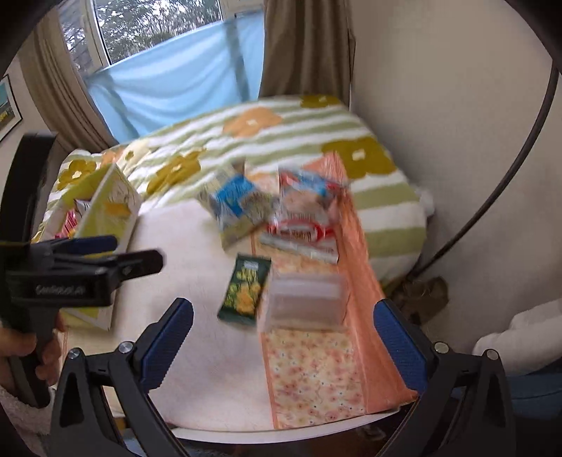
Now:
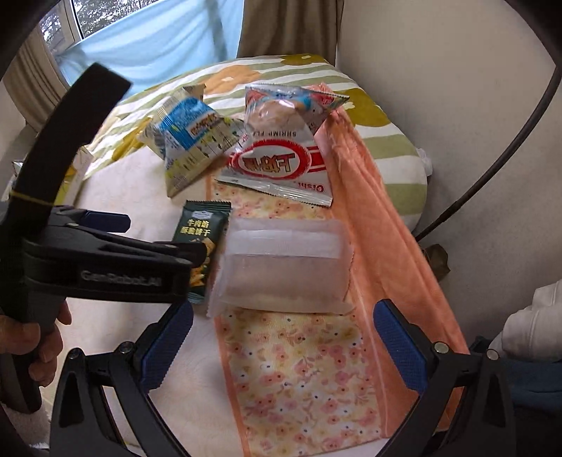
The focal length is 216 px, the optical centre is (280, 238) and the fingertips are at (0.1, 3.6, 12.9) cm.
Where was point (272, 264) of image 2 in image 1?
[298, 301]
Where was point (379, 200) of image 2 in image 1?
[362, 265]
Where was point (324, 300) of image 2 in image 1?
[329, 323]
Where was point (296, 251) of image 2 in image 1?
[313, 293]
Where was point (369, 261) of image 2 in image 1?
[357, 300]
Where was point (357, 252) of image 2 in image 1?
[352, 294]
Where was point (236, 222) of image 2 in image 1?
[275, 273]
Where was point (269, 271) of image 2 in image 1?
[296, 305]
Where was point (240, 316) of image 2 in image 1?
[277, 332]
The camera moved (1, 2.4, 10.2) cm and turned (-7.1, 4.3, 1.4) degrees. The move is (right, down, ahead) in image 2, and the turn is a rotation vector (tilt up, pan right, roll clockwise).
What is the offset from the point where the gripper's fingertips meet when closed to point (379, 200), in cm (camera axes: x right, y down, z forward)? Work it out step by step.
In image 1: (362, 265)
Lens distortion: too large to triangulate
Depth by eye ~ 13.1 cm
Right of the camera ~ 6.5 cm
Down from the camera ~ -2.6 cm
From the fingertips = (right, down, depth) - fingertips = (6.5, -2.6, 13.1) - (0.1, 3.6, 12.9) = (6.4, -6.2, 0.2) cm
Is that point where the fingertips would close? no
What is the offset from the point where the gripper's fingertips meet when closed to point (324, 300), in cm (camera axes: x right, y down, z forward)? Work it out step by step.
In image 1: (329, 323)
Lens distortion: too large to triangulate
Depth by eye ~ 14.1 cm
Right of the camera ~ 3.0 cm
Down from the camera ~ 4.2 cm
From the fingertips = (right, down, depth) - fingertips = (3.0, 4.2, 14.1) - (0.1, 3.6, 12.9) = (2.9, 0.6, 1.2) cm
Is that point where the fingertips would close? maybe
